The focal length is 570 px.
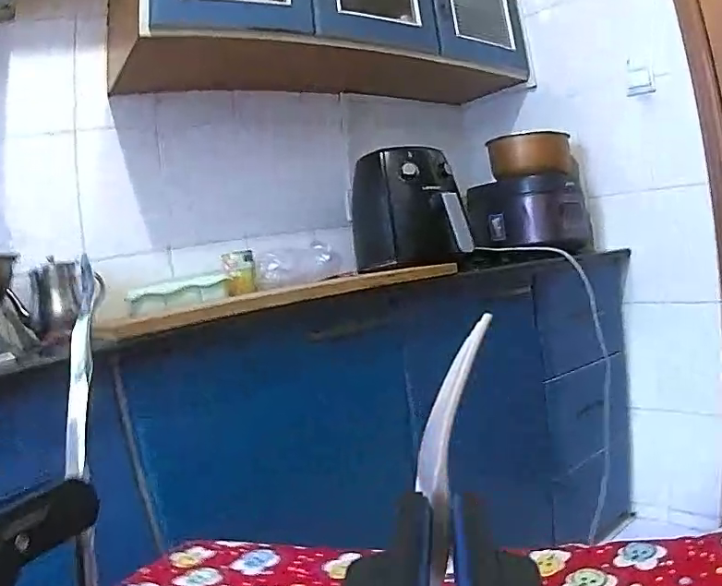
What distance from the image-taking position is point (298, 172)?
1446mm

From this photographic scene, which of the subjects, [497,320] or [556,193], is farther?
[556,193]

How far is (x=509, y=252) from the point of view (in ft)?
4.287

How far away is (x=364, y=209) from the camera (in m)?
1.322

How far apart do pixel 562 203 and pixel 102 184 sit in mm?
1098

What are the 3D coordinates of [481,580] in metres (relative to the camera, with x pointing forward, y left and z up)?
(0.081, -0.019, -0.046)

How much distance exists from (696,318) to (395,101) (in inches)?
41.45

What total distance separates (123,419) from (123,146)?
745 mm

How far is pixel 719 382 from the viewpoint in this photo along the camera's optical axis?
1.210 meters

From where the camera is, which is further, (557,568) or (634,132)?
(634,132)

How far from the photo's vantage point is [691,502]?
4.235 feet

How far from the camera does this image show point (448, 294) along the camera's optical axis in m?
1.036

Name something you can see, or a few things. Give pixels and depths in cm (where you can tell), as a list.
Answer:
- white plastic fork [448, 407]
- counter [286, 296]: 81.8 cm
- steel utensil [78, 370]

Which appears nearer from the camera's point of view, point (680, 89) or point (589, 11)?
point (680, 89)

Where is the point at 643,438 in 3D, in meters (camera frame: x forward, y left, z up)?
(1.400, -0.786, -0.397)

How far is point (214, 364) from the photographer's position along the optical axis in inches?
30.36

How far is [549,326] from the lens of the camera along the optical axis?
121.3 centimetres

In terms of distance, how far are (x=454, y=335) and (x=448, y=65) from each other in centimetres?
75.4
